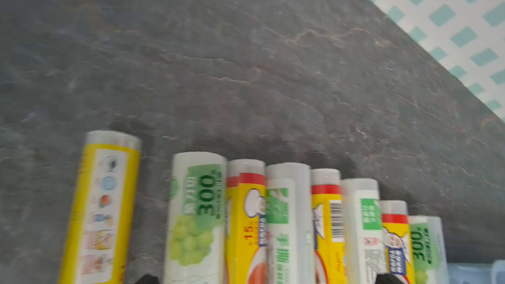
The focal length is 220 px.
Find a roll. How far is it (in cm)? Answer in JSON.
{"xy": [291, 242], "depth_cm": 20.7}
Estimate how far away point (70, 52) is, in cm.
21.5
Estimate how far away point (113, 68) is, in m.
0.23
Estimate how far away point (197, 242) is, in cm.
17.8
